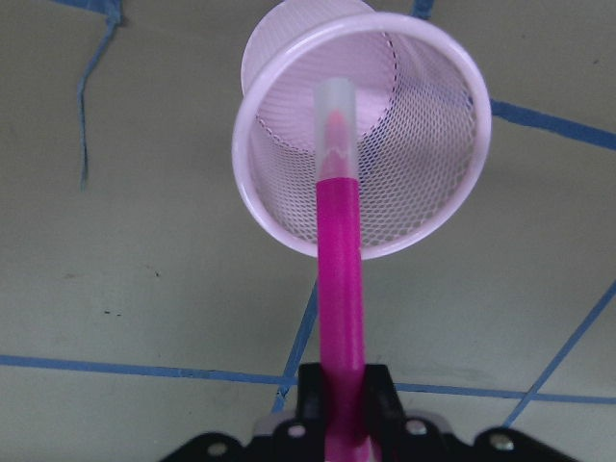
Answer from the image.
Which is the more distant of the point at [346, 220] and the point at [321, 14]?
the point at [321, 14]

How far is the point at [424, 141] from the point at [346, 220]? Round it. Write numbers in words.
seven centimetres

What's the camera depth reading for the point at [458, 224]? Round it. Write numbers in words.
thirty centimetres

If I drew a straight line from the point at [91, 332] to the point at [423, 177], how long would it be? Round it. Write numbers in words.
twenty-five centimetres

